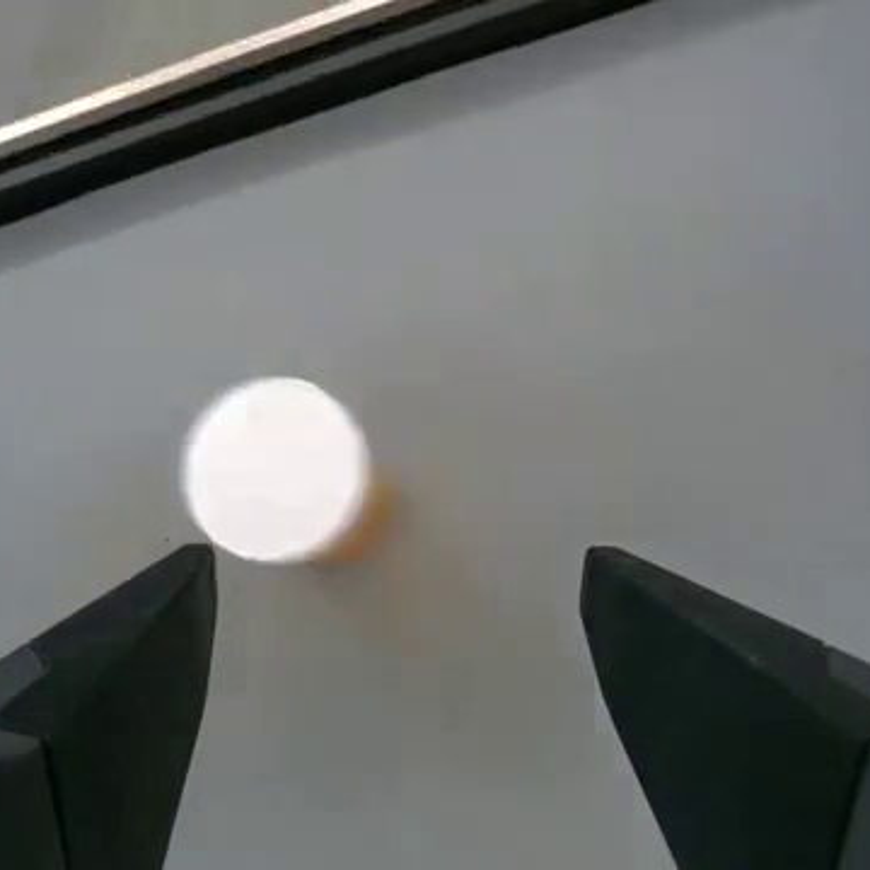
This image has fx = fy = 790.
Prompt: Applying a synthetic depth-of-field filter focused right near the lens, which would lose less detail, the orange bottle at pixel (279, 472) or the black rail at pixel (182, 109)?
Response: The orange bottle

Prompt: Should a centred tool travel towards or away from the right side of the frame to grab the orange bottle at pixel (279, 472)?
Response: Away from

